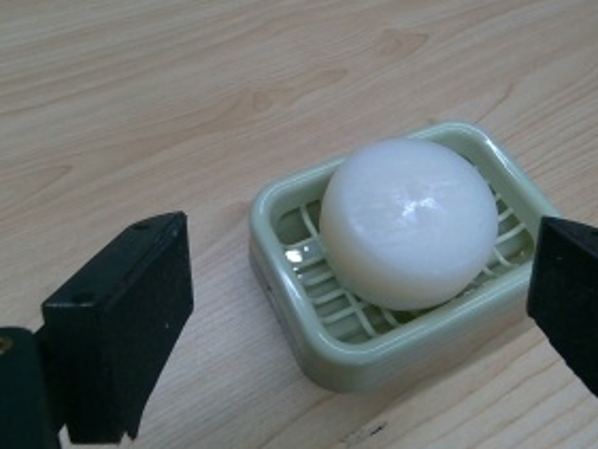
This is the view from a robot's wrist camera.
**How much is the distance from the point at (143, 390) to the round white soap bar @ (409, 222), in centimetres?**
11.1

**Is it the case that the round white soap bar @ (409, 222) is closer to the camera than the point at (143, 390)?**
no

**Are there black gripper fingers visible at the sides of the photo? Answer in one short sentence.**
Yes, black gripper fingers are visible at both sides.

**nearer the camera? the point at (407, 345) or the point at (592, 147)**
point at (407, 345)

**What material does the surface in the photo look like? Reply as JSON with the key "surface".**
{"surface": "light wood grain"}

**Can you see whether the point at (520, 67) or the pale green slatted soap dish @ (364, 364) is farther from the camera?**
point at (520, 67)

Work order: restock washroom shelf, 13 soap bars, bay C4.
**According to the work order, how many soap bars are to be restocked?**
13 soap bars

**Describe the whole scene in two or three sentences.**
A smooth, rounded white object, which looks like a bar of soap, rests in a pale green dish with a slatted bottom. The dish sits on a surface with a light wood grain. Black gripper fingers reach in from the left and right edges.

